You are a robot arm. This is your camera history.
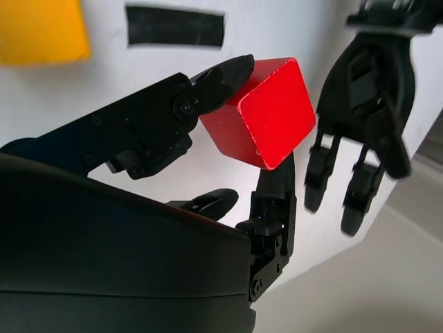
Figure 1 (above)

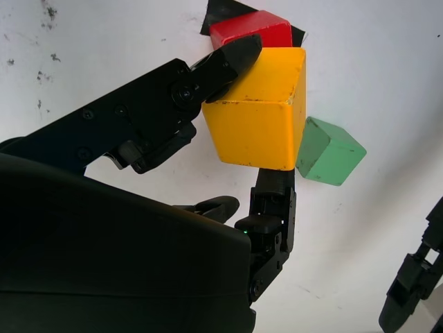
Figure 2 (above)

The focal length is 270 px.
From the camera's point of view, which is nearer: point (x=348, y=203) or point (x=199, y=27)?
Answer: Point (x=199, y=27)
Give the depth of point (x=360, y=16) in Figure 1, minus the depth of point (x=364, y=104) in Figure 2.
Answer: -3.9 cm
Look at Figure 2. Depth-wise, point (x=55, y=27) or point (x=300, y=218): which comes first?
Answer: Point (x=55, y=27)
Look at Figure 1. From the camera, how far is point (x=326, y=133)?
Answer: Roughly 31.0 cm
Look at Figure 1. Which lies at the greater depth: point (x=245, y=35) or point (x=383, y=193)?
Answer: Point (x=383, y=193)
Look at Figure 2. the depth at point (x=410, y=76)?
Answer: Roughly 27.9 cm
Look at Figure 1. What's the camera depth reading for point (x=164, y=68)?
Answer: Roughly 23.8 cm
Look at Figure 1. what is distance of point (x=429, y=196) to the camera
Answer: Roughly 145.3 cm
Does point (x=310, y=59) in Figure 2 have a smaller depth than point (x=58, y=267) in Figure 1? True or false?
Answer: False
